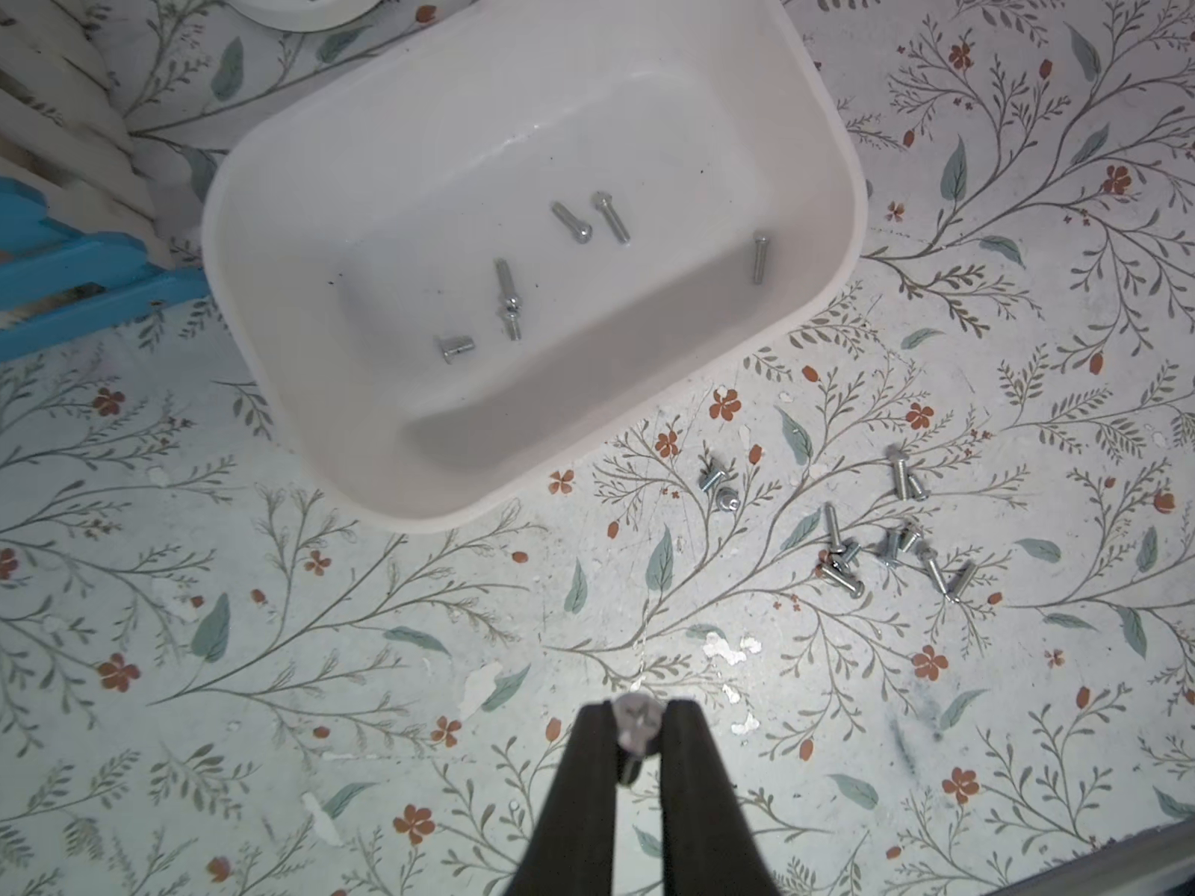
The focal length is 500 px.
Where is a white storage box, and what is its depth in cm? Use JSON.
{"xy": [842, 155], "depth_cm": 20.4}
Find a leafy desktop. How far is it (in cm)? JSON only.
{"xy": [355, 620], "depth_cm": 25.3}
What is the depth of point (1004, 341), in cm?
26.7
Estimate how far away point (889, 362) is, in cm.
26.4
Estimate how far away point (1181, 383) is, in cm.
26.9
